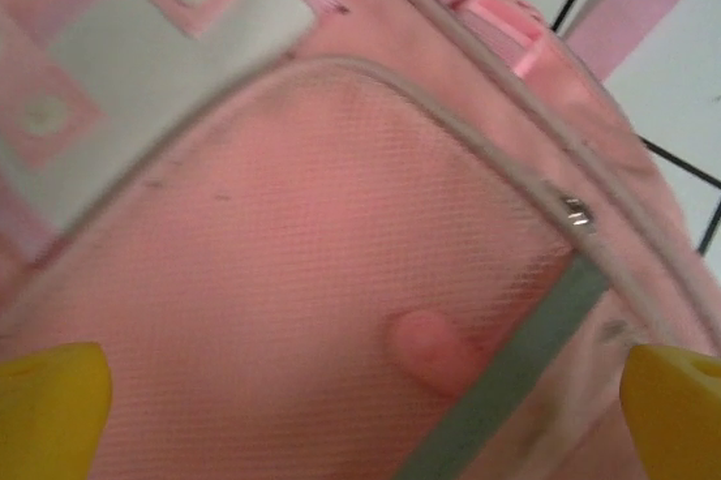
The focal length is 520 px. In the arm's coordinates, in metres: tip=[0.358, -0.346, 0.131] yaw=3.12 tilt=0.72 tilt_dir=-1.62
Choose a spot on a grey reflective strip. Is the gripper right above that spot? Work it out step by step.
Grey reflective strip: at (515, 381)
Where the gripper would land: (360, 357)
Error right in the picture ≈ 0.034 m
Error up in the picture ≈ -0.005 m
Picture right, in the arm's axes = (cos(yaw), sin(yaw)) = (cos(3.12), sin(3.12)) = (-1.000, 0.022)
Picture up, in the arm's axes = (-sin(yaw), cos(yaw)) = (-0.022, -1.000)
Move = error right × picture right + error up × picture up = 0.034 × (-1.000, 0.022) + (-0.005) × (-0.022, -1.000) = (-0.034, 0.006) m
Target = tip + move = (0.358, -0.346) + (-0.034, 0.006) = (0.324, -0.340) m
Distance to move = √((-0.034)² + 0.006²) = 0.035 m
Lined up (within 0.02 m)? 0.035 ≥ 0.02, so no
